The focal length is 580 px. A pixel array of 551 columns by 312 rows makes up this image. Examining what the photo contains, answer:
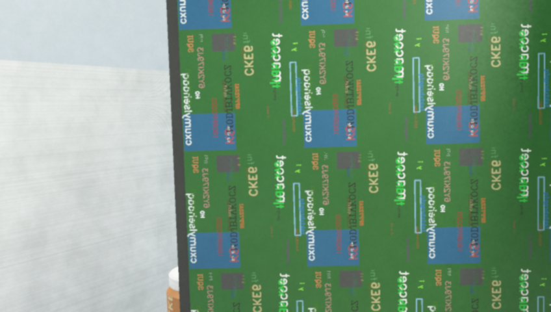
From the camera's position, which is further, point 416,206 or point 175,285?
point 175,285

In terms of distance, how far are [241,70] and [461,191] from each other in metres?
0.201

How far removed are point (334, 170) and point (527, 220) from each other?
0.159 meters

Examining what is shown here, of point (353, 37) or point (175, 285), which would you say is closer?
point (353, 37)

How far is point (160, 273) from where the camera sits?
110.8 centimetres

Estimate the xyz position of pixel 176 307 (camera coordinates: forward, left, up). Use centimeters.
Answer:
(61.2, 10.5, -15.9)

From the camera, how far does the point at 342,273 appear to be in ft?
1.554

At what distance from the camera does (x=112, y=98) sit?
100.2 cm

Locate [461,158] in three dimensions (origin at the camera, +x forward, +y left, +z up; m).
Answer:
(0.462, -0.148, -0.002)

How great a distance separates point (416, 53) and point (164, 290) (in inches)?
32.00

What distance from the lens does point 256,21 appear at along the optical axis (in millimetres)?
461

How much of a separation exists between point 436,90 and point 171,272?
351 millimetres

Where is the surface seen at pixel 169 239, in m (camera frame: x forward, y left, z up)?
(1.131, 0.206, -0.163)

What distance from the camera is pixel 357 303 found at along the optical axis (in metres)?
0.475

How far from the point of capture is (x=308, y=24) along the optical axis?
460 millimetres

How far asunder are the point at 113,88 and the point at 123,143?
0.099 meters

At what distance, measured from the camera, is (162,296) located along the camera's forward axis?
111.4 centimetres

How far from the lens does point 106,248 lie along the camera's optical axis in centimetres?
99.4

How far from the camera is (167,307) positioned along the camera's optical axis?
2.063 ft

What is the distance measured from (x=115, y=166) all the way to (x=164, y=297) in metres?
0.284
